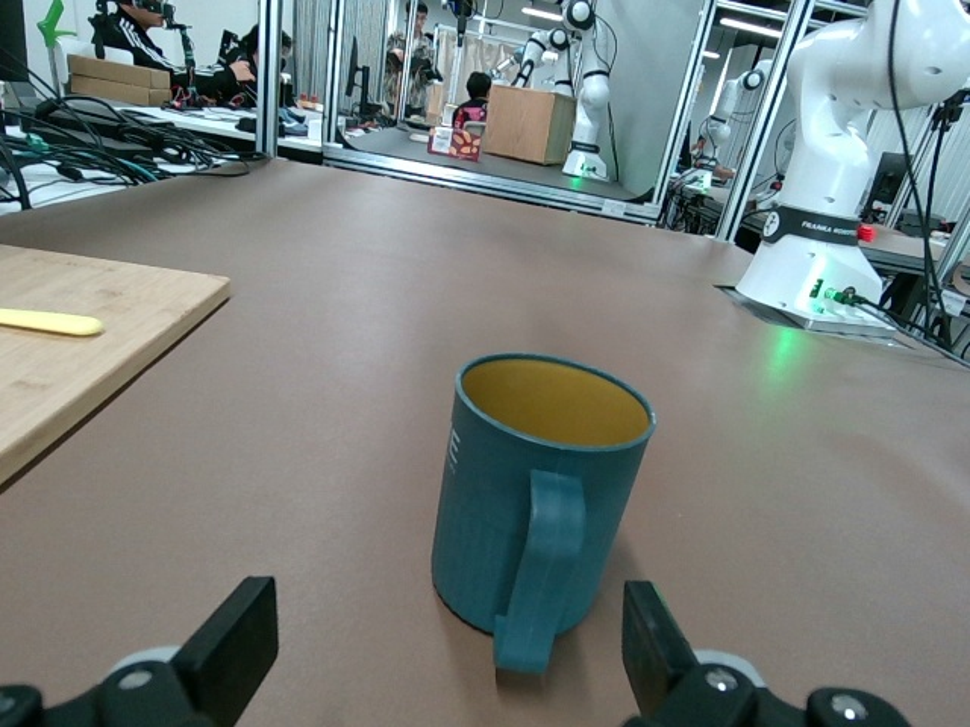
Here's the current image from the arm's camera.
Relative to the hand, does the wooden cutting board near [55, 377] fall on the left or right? left
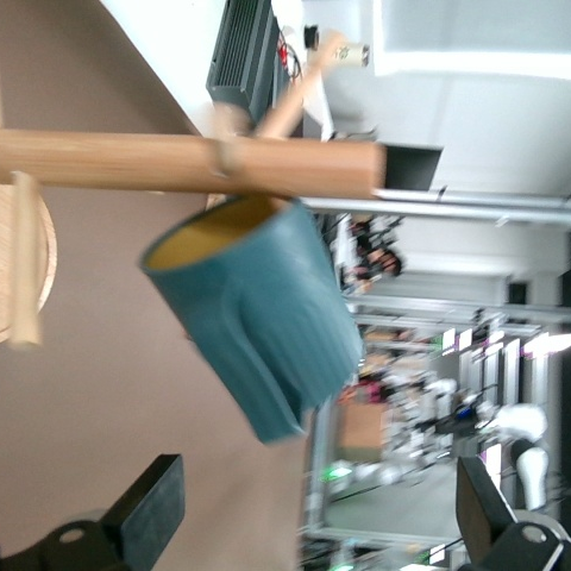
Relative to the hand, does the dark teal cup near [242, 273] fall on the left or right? left
